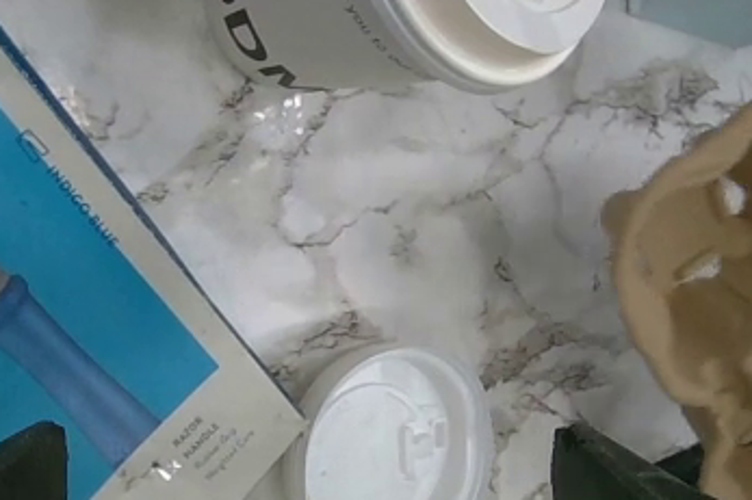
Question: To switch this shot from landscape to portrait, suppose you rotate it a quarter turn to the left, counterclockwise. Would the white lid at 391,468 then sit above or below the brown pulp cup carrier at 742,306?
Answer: below

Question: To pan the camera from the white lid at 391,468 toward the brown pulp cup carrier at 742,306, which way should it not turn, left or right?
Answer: left

